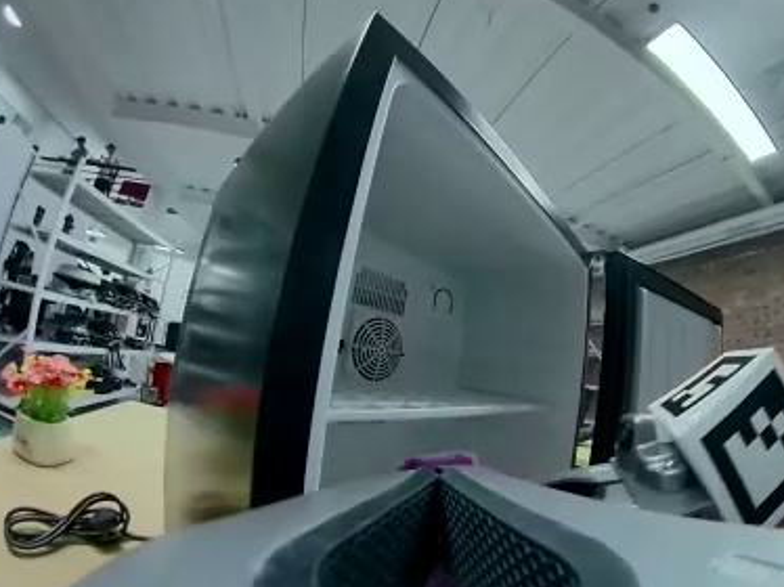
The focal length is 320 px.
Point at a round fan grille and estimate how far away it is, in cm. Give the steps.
Location: (376, 351)
Endpoints: (376, 317), (376, 380)
Apparent size = 380 - 317 = 63 px
Actual size: about 7.8 cm
Distance = focal length * actual size / apparent size = 320 * 7.8 / 63 = 39.6 cm
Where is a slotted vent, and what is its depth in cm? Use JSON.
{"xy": [380, 290], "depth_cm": 39.8}
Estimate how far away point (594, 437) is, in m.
0.371
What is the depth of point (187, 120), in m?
2.076
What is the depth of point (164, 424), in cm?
69.4
